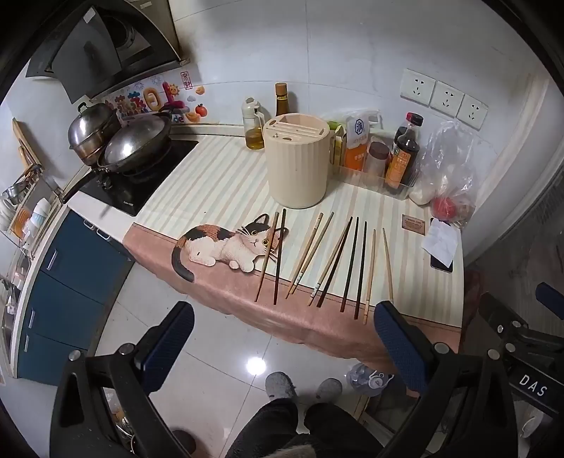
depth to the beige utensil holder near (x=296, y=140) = 15.5 in
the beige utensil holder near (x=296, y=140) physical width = 5.6 in
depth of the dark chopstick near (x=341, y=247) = 19.3 in
